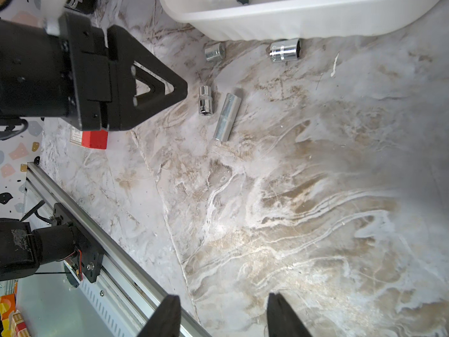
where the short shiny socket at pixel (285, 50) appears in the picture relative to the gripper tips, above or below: above
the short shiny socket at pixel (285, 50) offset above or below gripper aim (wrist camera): up by 0.102 m
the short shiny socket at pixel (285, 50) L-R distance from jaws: right by 0.055 m
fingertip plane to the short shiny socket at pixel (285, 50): 0.169 m
